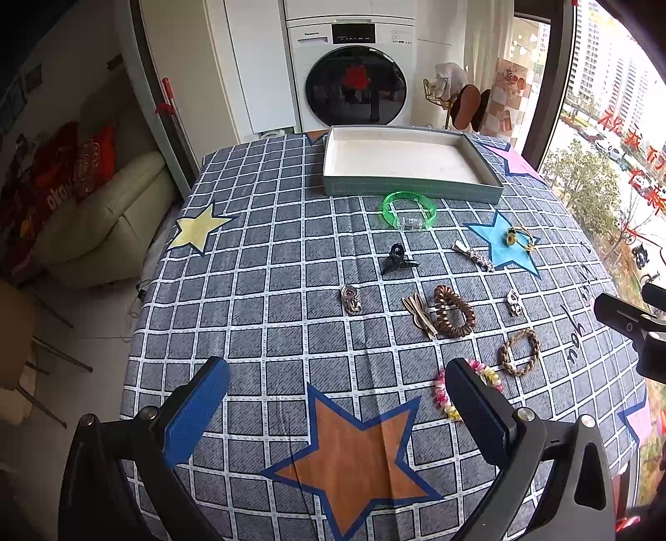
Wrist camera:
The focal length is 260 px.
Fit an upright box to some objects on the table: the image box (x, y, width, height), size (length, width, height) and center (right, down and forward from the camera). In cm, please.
- brown braided hair tie: [434, 285, 42, 53], [5.7, 3.7, 1.9], [12.3, 4.2, 24.4] cm
- black hair claw clip: [381, 243, 38, 32], [4.0, 2.5, 1.9], [7.6, -1.4, 28.9] cm

